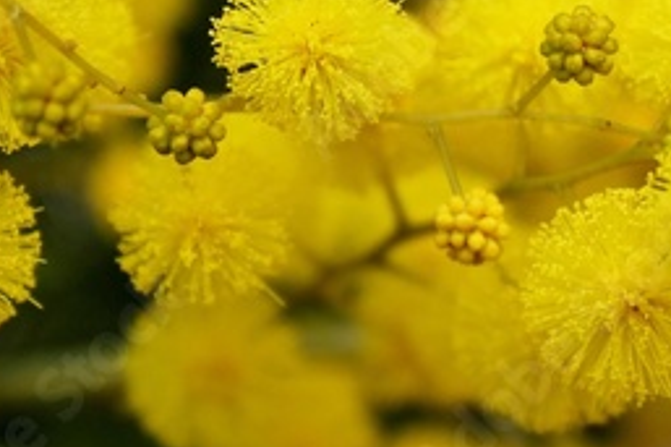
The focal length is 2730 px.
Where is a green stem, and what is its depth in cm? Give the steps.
Position in the image: (515, 116)
Opposite edges: (385, 116), (654, 132)
Apparent size = √((654 - 385)² + (132 - 116)²) = 269 px
Physical size ≈ 1.6 cm
Distance from the camera = focal length · physical size / apparent size = 2730 · 1.6 / 269 = 16.2 cm
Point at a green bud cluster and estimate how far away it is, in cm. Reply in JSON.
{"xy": [578, 45], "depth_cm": 15.6}
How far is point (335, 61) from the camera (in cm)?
15.7
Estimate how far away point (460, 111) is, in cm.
17.1
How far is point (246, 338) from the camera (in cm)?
19.9
